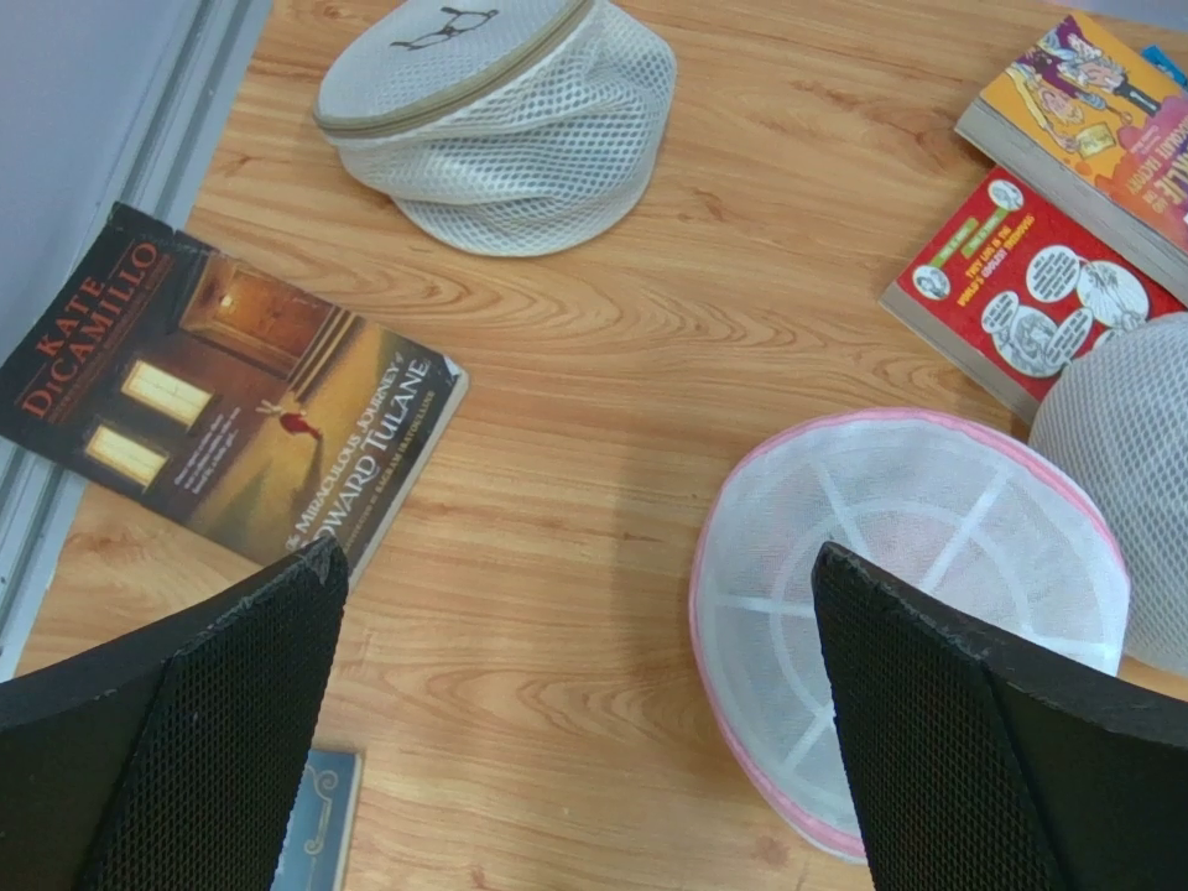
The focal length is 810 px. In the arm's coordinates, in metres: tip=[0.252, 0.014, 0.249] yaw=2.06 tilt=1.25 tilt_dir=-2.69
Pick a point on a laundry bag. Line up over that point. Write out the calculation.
Laundry bag: at (490, 113)
Where the gripper would land: (522, 682)
Gap right in the picture ≈ -0.028 m
Gap up in the picture ≈ 0.247 m
Picture right, in the arm's axes = (cos(yaw), sin(yaw)) = (cos(2.06), sin(2.06)) = (-0.470, 0.883)
Picture up, in the arm's axes = (-sin(yaw), cos(yaw)) = (-0.883, -0.470)
Move = gap right · picture right + gap up · picture up = -0.028 · (-0.470, 0.883) + 0.247 · (-0.883, -0.470) = (-0.205, -0.141) m
Goal = tip + move = (0.252, 0.014) + (-0.205, -0.141) = (0.047, -0.127) m
Distance to move = √((-0.205)² + (-0.141)²) = 0.249 m
Lined up to begin with (within 0.02 m)? 0.249 ≥ 0.02, so no
